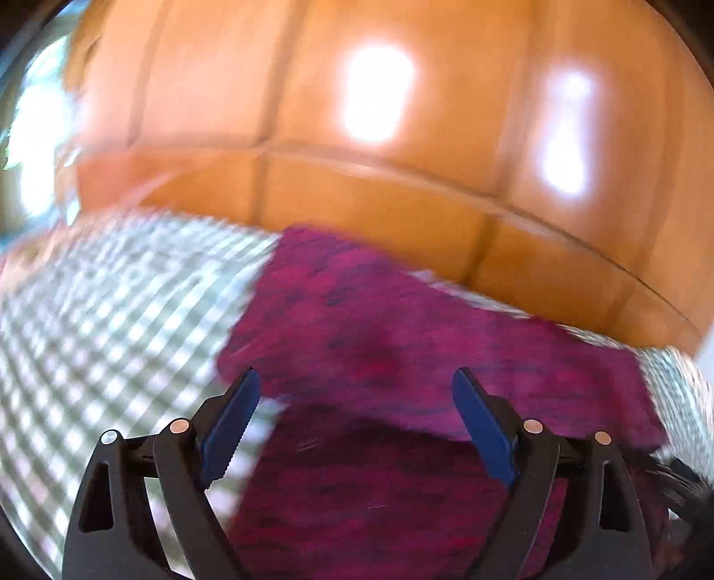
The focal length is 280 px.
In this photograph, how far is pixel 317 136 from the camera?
0.373 metres

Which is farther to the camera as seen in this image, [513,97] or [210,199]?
[210,199]

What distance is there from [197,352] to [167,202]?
458 millimetres

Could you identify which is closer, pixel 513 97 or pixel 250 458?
pixel 250 458

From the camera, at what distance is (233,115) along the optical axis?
0.364 m

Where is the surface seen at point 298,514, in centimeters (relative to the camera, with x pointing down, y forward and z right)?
(11.1, 10.7, -3.0)

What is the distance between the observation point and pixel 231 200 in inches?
17.28

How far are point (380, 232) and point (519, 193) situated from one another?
239 mm

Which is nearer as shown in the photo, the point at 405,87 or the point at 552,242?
the point at 405,87

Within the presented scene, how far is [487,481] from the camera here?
0.138m

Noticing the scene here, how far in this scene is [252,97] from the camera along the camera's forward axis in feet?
1.136

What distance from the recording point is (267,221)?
450mm

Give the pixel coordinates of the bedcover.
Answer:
[111,312]

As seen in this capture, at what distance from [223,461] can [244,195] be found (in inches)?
18.02

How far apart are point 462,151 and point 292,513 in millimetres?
453

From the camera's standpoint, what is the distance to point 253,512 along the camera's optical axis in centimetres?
10.1

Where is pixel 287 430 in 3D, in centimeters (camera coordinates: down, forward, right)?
(8.0, 14.9, -4.2)

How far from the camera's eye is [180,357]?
0.171m
